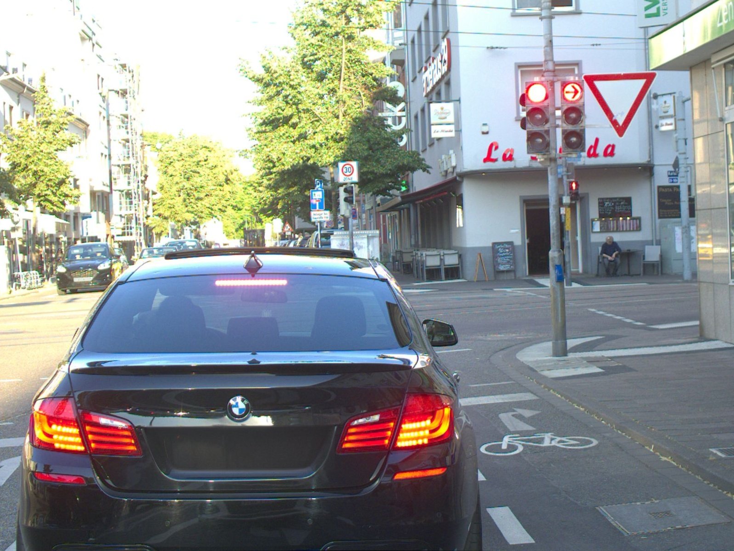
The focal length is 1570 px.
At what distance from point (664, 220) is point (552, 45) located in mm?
6164

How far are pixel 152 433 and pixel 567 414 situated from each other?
7787 mm

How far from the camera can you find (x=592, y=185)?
46816 mm

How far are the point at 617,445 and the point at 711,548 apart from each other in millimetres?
3468

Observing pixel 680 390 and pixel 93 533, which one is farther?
pixel 680 390

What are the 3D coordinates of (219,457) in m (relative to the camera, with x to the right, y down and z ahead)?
(-0.53, 0.65, 5.69)

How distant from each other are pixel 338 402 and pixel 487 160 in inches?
1639

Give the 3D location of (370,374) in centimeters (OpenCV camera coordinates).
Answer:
(1, 36, 569)

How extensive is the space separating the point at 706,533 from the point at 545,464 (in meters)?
2.60

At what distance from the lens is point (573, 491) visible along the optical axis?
9175mm

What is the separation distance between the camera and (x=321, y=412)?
18.5 ft

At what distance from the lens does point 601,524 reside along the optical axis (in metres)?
8.24

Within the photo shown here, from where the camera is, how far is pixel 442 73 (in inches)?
2188

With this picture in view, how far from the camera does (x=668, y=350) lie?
18.0m

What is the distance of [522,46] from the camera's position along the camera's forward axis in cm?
4676

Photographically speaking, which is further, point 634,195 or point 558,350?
point 634,195

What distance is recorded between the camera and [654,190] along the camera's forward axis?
46976mm

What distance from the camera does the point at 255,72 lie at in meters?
50.3

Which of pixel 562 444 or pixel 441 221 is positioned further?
pixel 441 221

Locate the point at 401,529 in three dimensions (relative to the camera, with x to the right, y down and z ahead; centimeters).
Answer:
(12, 90, 559)

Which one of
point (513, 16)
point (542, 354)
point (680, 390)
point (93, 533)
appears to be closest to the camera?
point (93, 533)

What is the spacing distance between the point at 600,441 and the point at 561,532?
2.91 metres

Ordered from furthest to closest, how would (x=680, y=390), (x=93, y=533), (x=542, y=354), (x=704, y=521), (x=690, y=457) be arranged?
(x=542, y=354)
(x=680, y=390)
(x=690, y=457)
(x=704, y=521)
(x=93, y=533)
